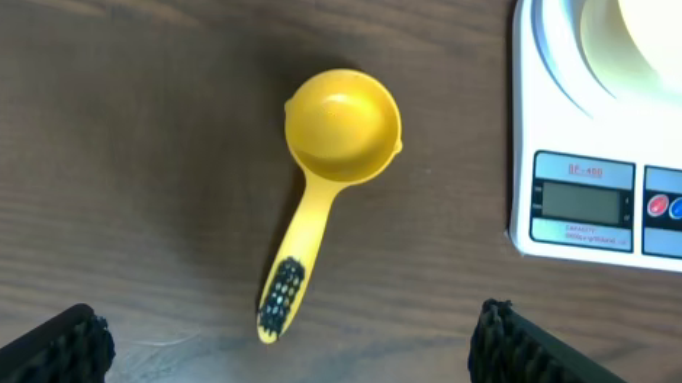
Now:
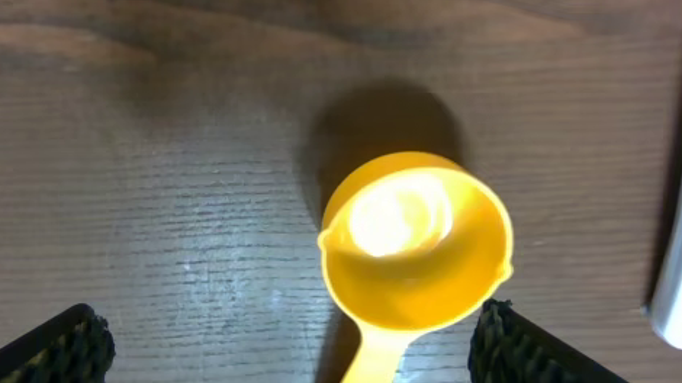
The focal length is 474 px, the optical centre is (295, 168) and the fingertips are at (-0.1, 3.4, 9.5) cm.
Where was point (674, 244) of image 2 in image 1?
[514, 174]
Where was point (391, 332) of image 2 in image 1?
[324, 178]
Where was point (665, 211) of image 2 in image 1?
[508, 160]
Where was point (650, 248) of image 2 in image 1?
[505, 187]
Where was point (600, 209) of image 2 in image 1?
[467, 155]
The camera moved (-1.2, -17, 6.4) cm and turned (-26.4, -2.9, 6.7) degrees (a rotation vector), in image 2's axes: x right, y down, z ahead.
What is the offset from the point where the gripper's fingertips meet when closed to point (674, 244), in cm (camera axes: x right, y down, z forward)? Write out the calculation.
Match in image 1: (514, 174)
Lens distortion: small
With the camera's turn undone = (514, 174) rotated by (26.4, 2.9, -6.7) degrees = (559, -96)
Disparity in y = -96 - 244 = -340 px
Pixels from centre = -96 - 168 = -264 px
Depth = (focal length × move down - pixels from centre × move ahead) / disparity = (474 × (-17) - (-264) × 6.4) / (-340) = (-8058 - (-1689.6)) / (-340) = -6368.4 / (-340) = 18.7 cm
Right of the camera ≈ 15.2 cm
Down from the camera ≈ 3.1 cm
From the fingertips = (right, down, depth) - fingertips = (15.2, 3.1, 18.7) - (-0.1, 3.4, 9.5) = (15.3, -0.3, 9.2) cm
Between the fingers? no
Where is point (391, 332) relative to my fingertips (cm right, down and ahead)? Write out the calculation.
Match in image 1: (324, 178)
Lens distortion: small
With the camera's turn undone = (324, 178) rotated by (26.4, 2.9, -6.7) degrees = (340, -61)
Disparity in y = -61 - 332 = -393 px
Pixels from centre = -61 - 168 = -229 px
Depth = (focal length × move down - pixels from centre × move ahead) / disparity = (474 × (-17) - (-229) × 6.4) / (-393) = (-8058 - (-1465.6)) / (-393) = -6592.4 / (-393) = 16.8 cm
Right of the camera = (x - centre x) × depth / focal length = (391 - 295) × 16.8 / 474 = 3.4 cm
Down from the camera = (y - centre y) × depth / focal length = (332 - 168) × 16.8 / 474 = 5.8 cm
From the fingertips = (right, down, depth) - fingertips = (3.4, 5.8, 16.8) - (-0.1, 3.4, 9.5) = (3.5, 2.4, 7.3) cm
Between the fingers? no
